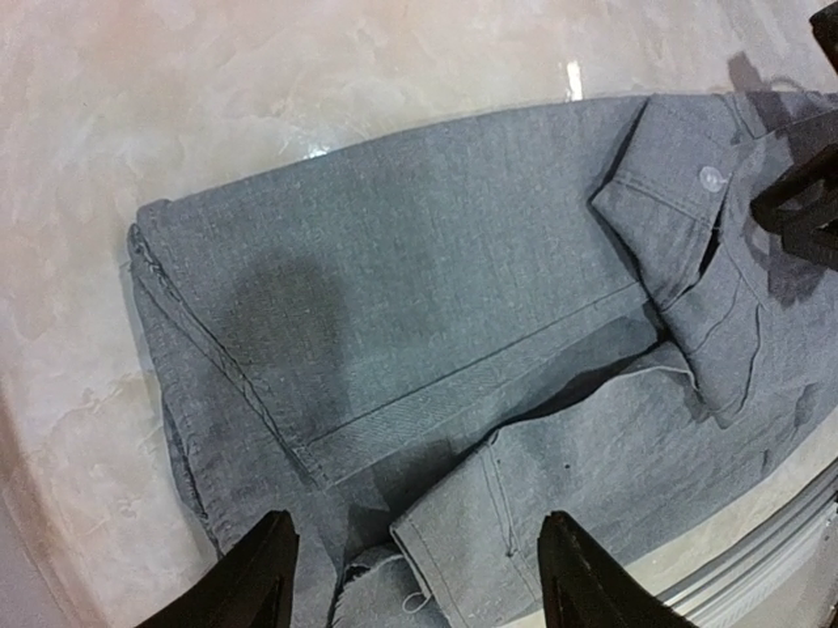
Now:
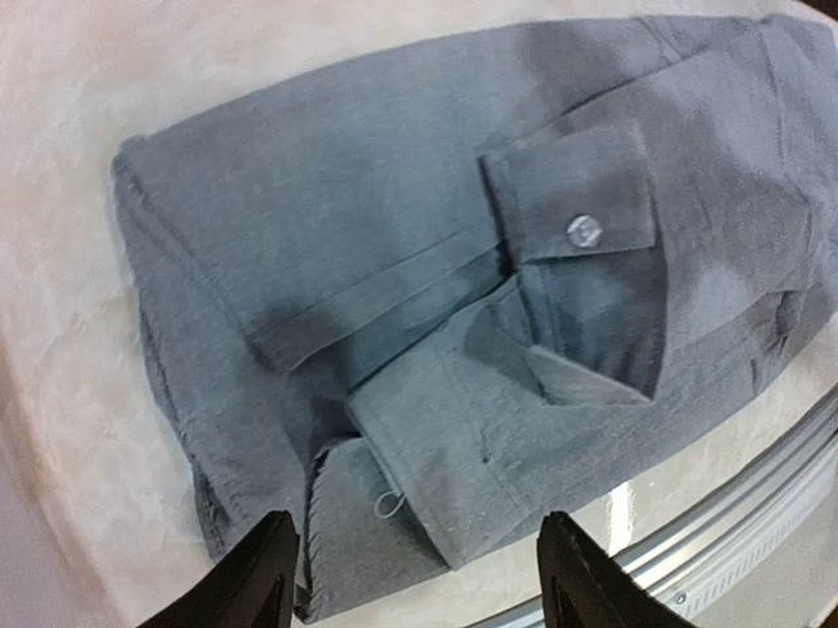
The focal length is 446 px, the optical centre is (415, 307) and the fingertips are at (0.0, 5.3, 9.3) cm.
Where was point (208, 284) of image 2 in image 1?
[242, 381]
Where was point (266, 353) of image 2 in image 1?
[306, 465]
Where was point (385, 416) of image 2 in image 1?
[427, 535]
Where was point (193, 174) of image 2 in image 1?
[226, 258]
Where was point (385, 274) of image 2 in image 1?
[438, 385]
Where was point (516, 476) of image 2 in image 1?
[534, 564]
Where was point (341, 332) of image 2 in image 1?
[386, 450]
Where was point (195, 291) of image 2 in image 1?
[227, 388]
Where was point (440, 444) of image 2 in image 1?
[472, 547]
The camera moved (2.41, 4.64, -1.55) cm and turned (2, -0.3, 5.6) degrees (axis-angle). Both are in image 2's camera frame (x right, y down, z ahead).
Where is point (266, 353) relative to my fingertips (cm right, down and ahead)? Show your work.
Match in image 1: (306, 465)
Lens distortion: small
With the camera's turn undone = (306, 465) rotated by (-2, 0.3, -5.6) degrees = (324, 492)
Shift in y = 492 − 353 = 139 px
Pixels from centre = 492 − 307 = 185 px
Depth = (focal length × move down − pixels from centre × move ahead) / shift = (446 × 4.64 − 185 × (-1.55)) / 139 = (2069.44 − (-286.75)) / 139 = 2356.19 / 139 = 17.0 cm
Right of the camera ≈ -5.9 cm
Down from the camera ≈ 1.9 cm
From the fingertips = (right, down, depth) − fingertips = (-5.9, 1.9, 17.0) − (0.0, 5.3, 9.3) = (-5.9, -3.4, 7.7) cm
Between the fingers? no
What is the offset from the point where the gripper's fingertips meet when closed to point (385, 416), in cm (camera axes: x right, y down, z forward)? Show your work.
Match in image 1: (427, 535)
Lens distortion: too large to triangulate
Estimated depth ≈ 15.8 cm
Right of the camera = (x − centre x) × depth / focal length = (385 − 415) × 15.8 / 446 = -1.1 cm
Down from the camera = (y − centre y) × depth / focal length = (416 − 307) × 15.8 / 446 = 3.9 cm
From the fingertips = (right, down, depth) − fingertips = (-1.1, 3.9, 15.8) − (0.0, 5.3, 9.3) = (-1.1, -1.4, 6.5) cm
Between the fingers? no
